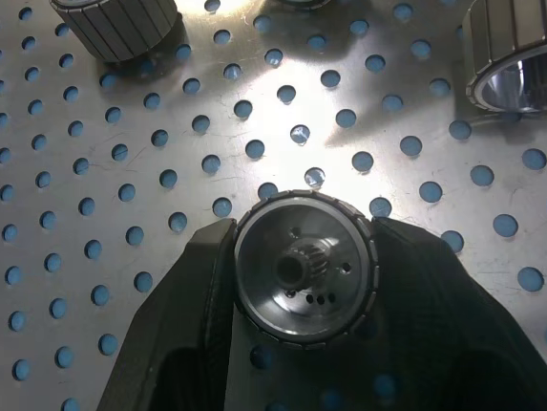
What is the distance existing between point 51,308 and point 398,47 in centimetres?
13.9

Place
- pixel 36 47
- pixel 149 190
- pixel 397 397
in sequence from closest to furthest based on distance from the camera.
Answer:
1. pixel 397 397
2. pixel 149 190
3. pixel 36 47

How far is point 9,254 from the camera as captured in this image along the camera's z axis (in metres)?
0.12

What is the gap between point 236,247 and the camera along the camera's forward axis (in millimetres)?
104

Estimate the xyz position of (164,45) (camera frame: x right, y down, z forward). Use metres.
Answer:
(-0.040, -0.058, 0.135)

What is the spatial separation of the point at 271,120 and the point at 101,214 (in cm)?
6.4

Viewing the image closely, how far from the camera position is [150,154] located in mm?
125

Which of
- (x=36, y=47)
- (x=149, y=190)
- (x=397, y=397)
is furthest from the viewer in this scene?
(x=36, y=47)

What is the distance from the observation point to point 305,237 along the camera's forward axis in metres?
0.11

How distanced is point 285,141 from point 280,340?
0.193 ft

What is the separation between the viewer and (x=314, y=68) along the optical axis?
4.87 inches

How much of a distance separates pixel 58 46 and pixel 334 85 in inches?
4.28

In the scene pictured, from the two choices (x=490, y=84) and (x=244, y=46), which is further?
(x=244, y=46)

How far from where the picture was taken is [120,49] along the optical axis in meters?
0.12

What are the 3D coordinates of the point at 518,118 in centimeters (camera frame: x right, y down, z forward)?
(7.1, -2.5, 11.0)

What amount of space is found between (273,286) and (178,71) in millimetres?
82

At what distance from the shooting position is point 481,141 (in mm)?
110

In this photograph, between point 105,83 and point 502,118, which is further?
point 105,83

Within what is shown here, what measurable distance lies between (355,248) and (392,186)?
0.02m

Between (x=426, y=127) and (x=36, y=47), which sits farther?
(x=36, y=47)

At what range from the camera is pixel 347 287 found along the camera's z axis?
0.10m

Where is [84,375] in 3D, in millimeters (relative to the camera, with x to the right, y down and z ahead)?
(-57, 51, 112)

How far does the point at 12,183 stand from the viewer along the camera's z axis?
0.13 metres
